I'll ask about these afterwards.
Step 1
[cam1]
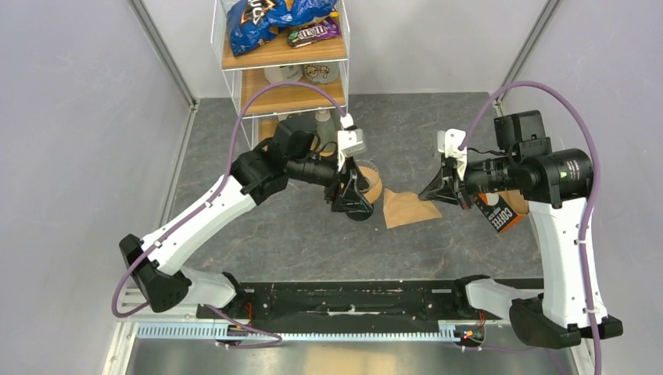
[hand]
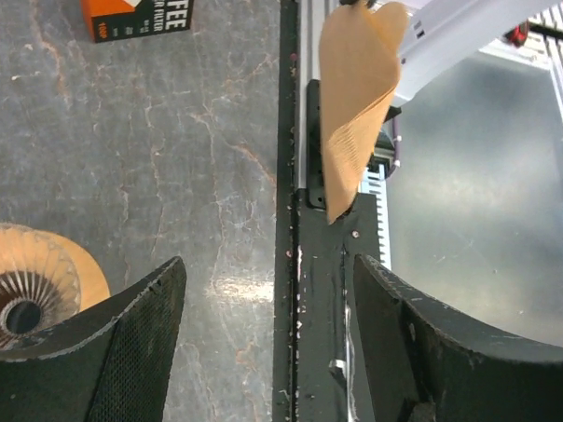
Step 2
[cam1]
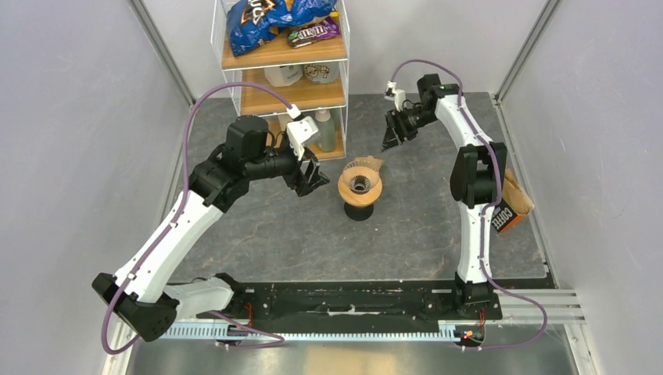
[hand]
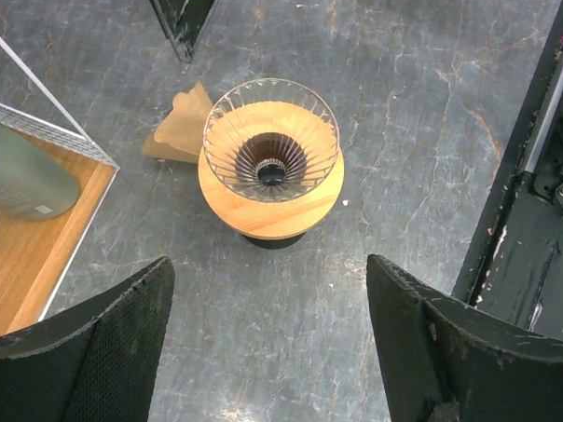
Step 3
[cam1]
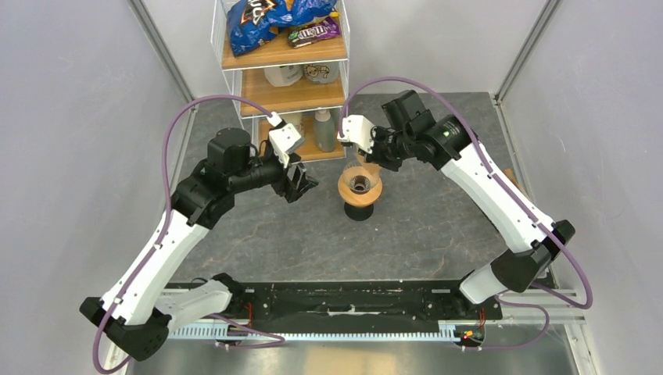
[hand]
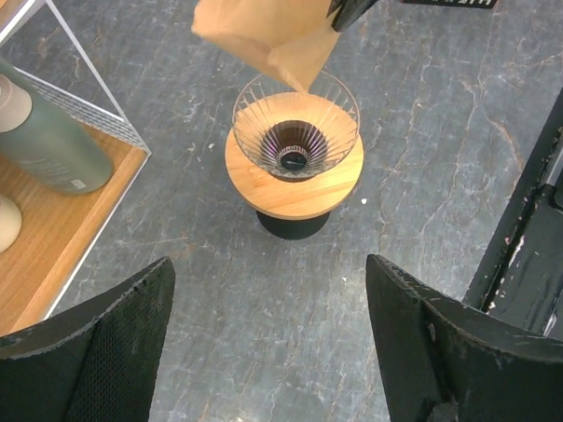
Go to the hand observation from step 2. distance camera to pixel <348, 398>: 418 millimeters
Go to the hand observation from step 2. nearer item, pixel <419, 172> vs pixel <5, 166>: pixel <5, 166>
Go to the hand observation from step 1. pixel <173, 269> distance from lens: 130 millimeters
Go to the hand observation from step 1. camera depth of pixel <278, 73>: 586 millimeters
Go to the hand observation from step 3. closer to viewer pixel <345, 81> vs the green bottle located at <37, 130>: the green bottle located at <37, 130>
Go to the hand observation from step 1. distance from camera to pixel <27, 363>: 53 millimeters
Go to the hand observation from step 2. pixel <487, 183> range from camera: 490 millimeters
